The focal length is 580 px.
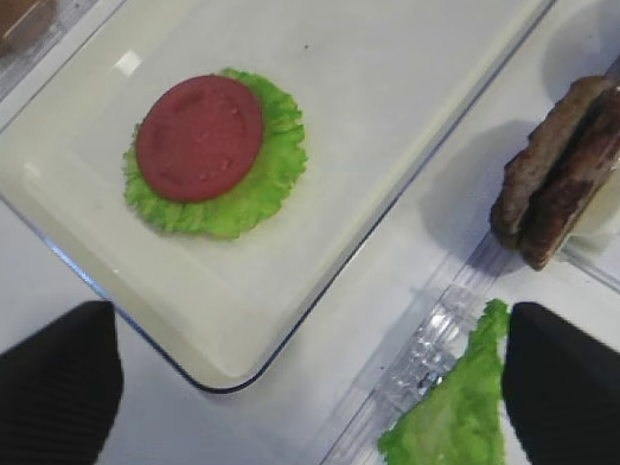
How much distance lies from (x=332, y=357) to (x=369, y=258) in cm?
6.0

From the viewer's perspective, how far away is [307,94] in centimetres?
37.9

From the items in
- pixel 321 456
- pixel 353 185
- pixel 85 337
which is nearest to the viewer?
pixel 85 337

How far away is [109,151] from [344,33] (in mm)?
179

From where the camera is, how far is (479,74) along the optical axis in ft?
1.18

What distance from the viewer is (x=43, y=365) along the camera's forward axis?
3.57 inches

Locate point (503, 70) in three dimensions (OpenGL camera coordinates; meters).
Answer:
(0.121, 0.101, -0.358)

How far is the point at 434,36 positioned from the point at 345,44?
0.192 feet

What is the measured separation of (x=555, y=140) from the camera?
0.24 m

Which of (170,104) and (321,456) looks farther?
(170,104)

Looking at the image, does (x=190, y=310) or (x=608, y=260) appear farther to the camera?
(x=190, y=310)

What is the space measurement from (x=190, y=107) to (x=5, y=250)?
6.28 inches

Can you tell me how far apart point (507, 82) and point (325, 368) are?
0.20 meters

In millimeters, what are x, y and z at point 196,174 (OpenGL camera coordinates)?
(-68, 34, -344)

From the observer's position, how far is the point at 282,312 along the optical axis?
33.5 centimetres

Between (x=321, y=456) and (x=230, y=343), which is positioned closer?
(x=321, y=456)

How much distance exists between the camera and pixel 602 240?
27.4 cm

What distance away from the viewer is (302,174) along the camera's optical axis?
361 mm

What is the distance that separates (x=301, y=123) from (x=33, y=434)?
1.000ft

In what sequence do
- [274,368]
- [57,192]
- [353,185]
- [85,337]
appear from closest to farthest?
1. [85,337]
2. [274,368]
3. [353,185]
4. [57,192]

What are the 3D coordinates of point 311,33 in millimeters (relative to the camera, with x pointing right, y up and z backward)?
(1, 137, -394)

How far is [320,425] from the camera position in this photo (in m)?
0.31

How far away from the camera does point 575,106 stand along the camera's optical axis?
0.801 ft
